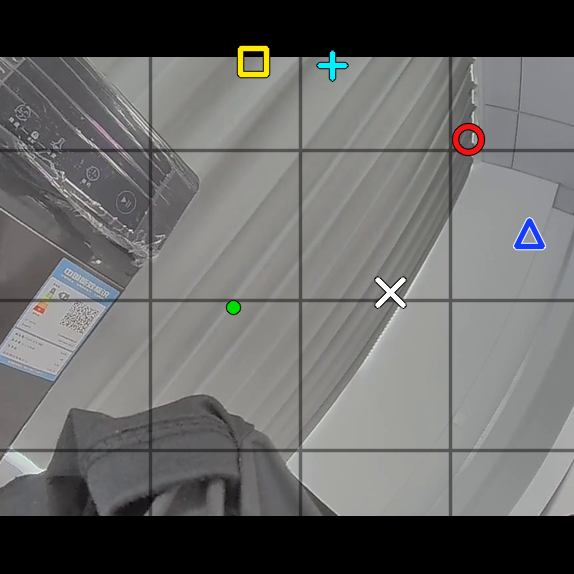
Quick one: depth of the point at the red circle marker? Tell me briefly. That's 2.38 m.
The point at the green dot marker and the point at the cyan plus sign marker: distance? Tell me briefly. Straight line: 0.85 m.
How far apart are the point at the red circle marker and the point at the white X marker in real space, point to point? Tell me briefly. About 1.35 m, straight-line.
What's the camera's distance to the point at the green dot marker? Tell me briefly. Its depth is about 1.11 m.
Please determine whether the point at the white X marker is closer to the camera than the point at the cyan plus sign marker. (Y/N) N
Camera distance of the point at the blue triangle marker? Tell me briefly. 2.42 m or so.
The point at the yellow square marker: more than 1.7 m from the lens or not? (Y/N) N
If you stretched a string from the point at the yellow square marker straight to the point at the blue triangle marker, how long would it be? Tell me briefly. Roughly 2.57 m.
